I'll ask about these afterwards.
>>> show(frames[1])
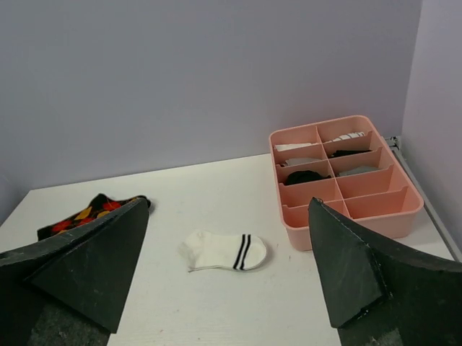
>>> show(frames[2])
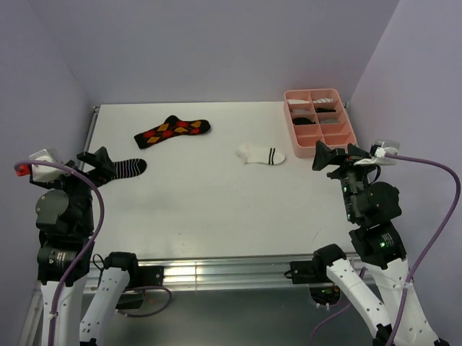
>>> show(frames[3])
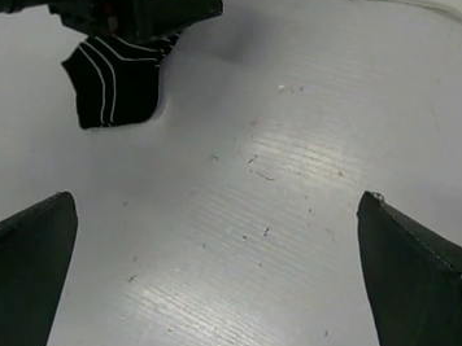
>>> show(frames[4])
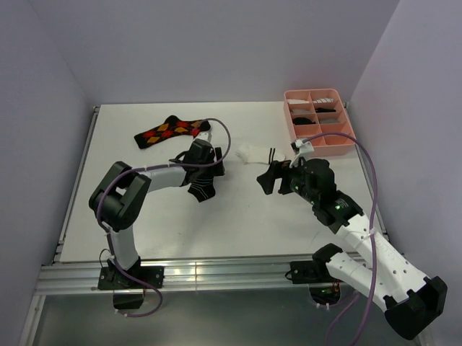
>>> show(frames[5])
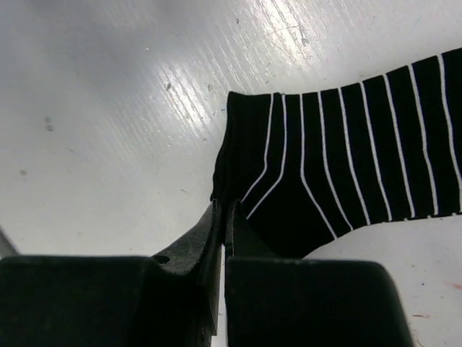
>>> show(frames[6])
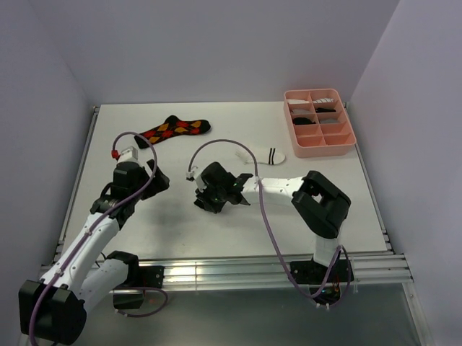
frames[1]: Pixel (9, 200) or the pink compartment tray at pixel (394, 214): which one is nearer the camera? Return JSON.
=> {"value": "pink compartment tray at pixel (394, 214)"}
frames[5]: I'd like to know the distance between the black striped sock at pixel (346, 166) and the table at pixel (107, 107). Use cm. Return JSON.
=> {"value_cm": 14.1}
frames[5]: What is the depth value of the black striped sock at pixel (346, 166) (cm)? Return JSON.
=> {"value_cm": 14.8}
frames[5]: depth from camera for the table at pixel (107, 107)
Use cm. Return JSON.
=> {"value_cm": 16.8}
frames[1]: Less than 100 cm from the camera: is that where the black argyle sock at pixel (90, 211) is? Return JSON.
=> {"value": true}
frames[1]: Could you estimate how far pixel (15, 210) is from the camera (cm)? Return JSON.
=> {"value_cm": 86.8}
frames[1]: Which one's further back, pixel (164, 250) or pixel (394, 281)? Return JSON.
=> {"value": "pixel (164, 250)"}
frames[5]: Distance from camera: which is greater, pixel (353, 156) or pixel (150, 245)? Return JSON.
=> {"value": "pixel (150, 245)"}
